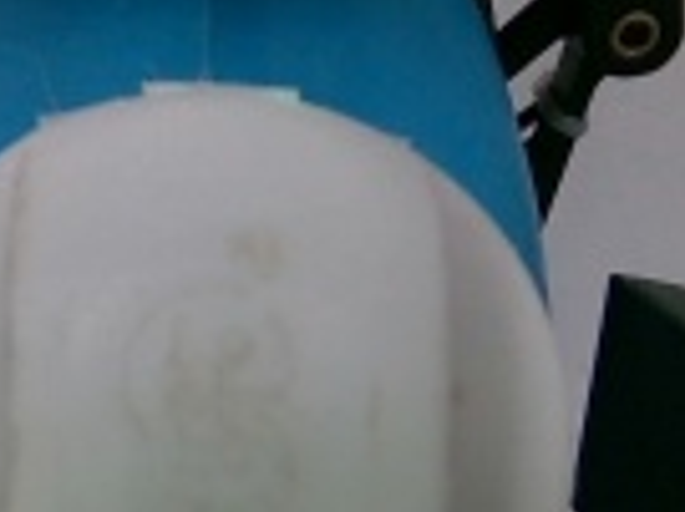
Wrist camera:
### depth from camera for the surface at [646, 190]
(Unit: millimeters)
303 mm

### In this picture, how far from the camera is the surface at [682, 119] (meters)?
0.31 m

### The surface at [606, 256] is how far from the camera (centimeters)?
30 cm

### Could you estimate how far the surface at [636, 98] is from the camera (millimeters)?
305 mm

